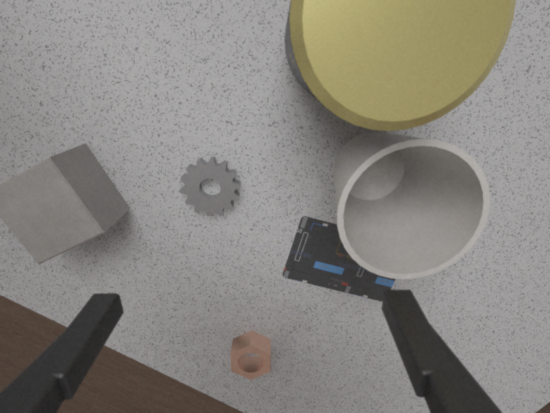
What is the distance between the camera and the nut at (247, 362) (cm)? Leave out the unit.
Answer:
30.1
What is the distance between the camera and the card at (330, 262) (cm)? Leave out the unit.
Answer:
27.2
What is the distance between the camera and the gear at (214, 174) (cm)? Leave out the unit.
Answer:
24.0
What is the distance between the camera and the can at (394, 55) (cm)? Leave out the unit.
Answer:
11.8
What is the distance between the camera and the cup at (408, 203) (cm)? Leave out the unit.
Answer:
22.6
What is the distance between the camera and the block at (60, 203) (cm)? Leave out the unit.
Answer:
21.1
